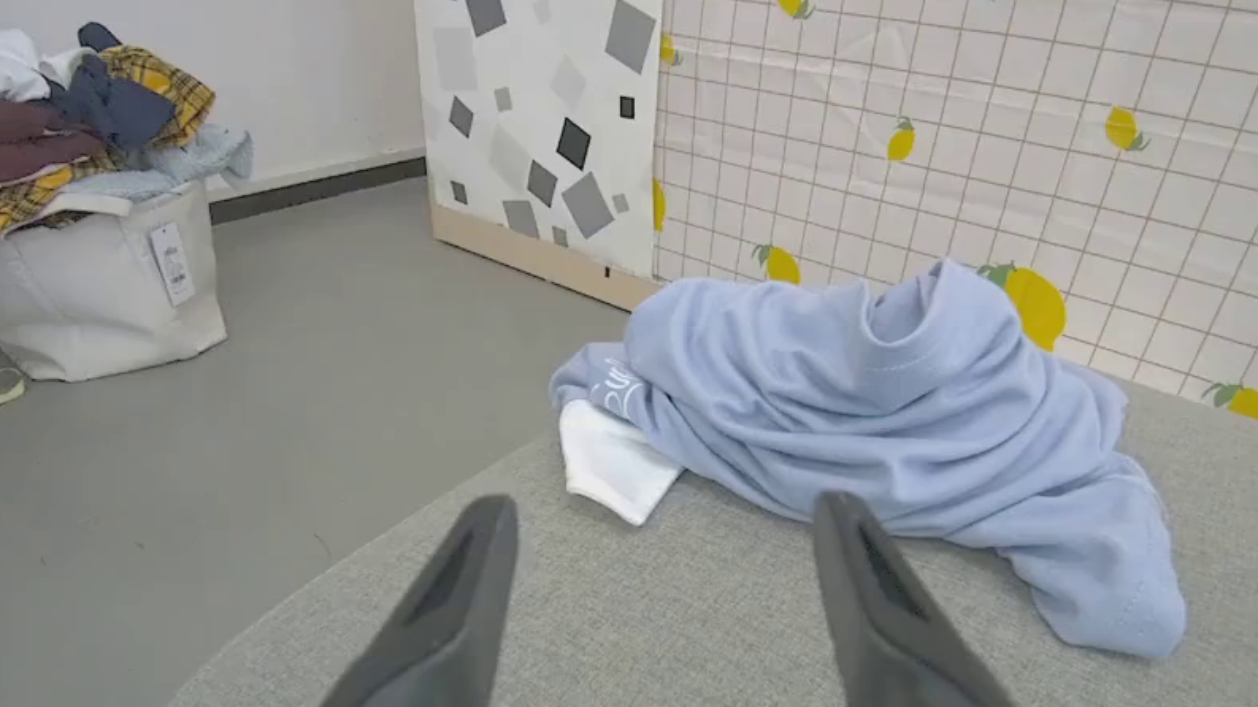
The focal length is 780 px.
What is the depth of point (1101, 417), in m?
0.319
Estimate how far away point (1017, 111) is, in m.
0.854
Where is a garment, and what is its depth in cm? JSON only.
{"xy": [885, 398], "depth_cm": 28.5}
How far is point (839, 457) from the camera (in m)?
0.291
